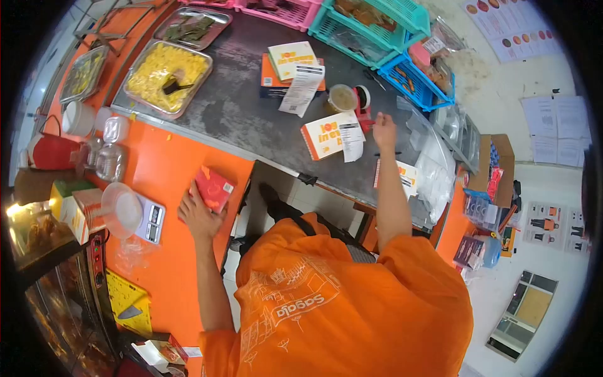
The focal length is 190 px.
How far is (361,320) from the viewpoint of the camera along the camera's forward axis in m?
0.189

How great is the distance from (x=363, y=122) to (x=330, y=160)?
167mm

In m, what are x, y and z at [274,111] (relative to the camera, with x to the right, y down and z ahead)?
(-0.084, -0.255, 0.559)

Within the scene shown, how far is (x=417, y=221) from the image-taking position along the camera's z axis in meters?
0.760

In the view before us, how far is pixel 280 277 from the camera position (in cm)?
34.9

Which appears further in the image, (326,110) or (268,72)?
(326,110)

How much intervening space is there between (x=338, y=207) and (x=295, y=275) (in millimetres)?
1135

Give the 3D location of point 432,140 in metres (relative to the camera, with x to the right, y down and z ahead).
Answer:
(0.579, -0.235, 0.691)

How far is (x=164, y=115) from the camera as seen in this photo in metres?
0.451

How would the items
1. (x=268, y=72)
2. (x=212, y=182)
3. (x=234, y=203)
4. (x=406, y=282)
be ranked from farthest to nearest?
(x=234, y=203)
(x=212, y=182)
(x=268, y=72)
(x=406, y=282)

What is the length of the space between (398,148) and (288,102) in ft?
1.580

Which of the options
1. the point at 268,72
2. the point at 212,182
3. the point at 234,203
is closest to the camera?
the point at 268,72

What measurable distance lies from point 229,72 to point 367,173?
0.588 m

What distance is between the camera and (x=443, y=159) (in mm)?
686

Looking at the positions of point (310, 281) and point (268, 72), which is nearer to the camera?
point (310, 281)

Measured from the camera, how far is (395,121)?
27.01 inches

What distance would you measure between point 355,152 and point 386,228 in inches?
10.51

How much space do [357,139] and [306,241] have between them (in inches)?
13.56

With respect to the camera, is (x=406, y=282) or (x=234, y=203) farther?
(x=234, y=203)

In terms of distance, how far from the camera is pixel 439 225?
86.0 cm

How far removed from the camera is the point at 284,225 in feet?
1.879

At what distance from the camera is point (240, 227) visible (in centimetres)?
133.6

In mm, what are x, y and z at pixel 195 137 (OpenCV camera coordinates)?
(-326, -173, 507)
